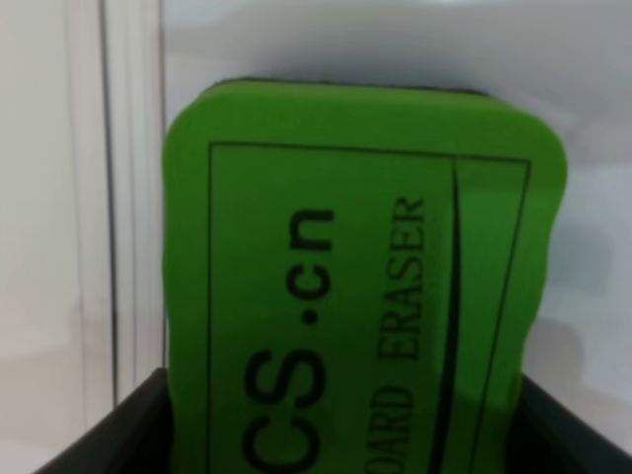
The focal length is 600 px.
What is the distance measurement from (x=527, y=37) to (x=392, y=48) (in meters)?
0.028

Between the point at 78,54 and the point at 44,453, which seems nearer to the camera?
the point at 78,54

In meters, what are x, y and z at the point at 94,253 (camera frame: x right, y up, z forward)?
(-0.055, -0.005, 0.150)

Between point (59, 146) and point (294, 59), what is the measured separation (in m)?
0.059

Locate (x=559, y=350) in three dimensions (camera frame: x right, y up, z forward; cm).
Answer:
(6.1, -2.9, 15.1)

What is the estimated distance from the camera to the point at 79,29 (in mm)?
130

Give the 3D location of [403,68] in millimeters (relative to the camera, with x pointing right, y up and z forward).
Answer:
(19, 35, 128)

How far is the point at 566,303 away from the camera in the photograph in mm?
146

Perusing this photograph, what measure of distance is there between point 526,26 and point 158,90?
80mm

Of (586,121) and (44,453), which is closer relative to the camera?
(586,121)

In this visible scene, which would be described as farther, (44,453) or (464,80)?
(44,453)

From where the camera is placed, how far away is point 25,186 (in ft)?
0.479

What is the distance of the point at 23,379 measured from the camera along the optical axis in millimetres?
168

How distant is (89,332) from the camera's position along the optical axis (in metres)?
0.160

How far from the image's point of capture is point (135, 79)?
133 millimetres

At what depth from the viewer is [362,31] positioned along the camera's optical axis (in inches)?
4.98

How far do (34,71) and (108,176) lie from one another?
1.10 inches

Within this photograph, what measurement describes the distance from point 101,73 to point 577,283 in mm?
120

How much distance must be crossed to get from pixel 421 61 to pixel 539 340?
7.5 cm

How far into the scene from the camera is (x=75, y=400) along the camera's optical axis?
0.552ft

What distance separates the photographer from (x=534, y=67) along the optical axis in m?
0.128
